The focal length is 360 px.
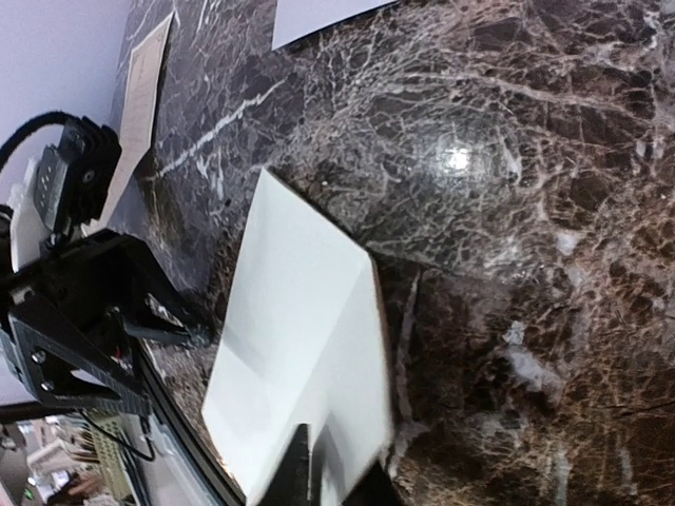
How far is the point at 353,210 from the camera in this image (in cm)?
11.2

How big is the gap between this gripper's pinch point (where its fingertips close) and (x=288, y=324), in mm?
55

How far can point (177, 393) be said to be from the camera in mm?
275

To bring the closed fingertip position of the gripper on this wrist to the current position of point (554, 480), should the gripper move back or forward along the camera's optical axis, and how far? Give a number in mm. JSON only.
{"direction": "back", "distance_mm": 39}

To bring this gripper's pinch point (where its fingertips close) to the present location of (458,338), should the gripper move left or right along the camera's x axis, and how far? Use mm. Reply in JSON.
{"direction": "right", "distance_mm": 33}

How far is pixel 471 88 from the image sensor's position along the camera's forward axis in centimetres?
7.9

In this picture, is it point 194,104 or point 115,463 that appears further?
point 115,463

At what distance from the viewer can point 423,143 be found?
9.2 cm

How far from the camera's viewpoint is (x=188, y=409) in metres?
0.256

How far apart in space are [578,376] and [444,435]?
43mm

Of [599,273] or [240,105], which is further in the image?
[240,105]

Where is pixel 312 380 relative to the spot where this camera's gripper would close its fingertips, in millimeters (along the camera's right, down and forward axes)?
(-6, -5, 36)

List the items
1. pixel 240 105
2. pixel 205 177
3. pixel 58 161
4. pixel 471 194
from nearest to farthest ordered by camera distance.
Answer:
pixel 471 194
pixel 58 161
pixel 240 105
pixel 205 177

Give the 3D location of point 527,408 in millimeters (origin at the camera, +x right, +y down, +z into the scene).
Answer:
(48, 37, 73)

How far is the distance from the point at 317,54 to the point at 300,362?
4.58 inches

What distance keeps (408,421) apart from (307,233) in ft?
0.237

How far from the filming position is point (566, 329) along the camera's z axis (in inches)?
2.61

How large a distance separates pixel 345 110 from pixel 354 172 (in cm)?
2.2

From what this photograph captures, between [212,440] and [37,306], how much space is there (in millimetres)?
148

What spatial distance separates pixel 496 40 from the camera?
0.072 m

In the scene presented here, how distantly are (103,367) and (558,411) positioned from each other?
0.178m

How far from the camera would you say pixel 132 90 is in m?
0.364

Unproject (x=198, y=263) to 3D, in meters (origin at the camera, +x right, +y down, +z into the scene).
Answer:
(-0.078, 0.005, 0.210)

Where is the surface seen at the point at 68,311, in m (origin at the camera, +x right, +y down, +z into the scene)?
(-0.149, 0.033, 0.169)

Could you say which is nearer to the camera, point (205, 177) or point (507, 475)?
point (507, 475)

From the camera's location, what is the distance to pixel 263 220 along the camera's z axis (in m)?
0.151

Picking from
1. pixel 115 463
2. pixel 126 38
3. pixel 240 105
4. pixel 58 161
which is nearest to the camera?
pixel 58 161
